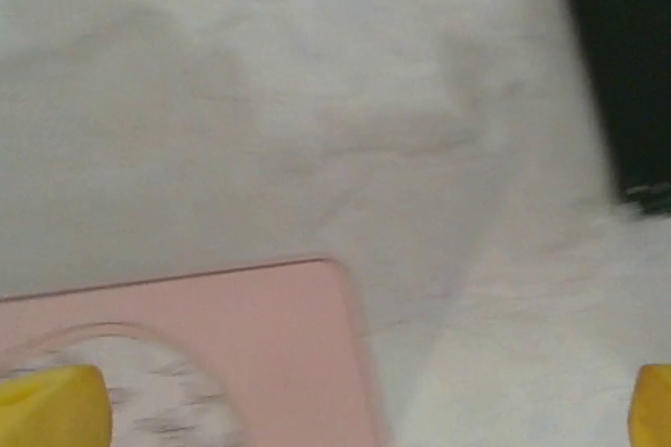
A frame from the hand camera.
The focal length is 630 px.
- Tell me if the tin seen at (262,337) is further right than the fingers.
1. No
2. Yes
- 1.
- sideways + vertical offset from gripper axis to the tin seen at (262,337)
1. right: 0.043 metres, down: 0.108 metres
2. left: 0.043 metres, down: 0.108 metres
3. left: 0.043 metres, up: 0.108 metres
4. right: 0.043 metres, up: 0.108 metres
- 2.
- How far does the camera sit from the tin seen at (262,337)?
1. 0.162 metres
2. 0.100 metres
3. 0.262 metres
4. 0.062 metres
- 3.
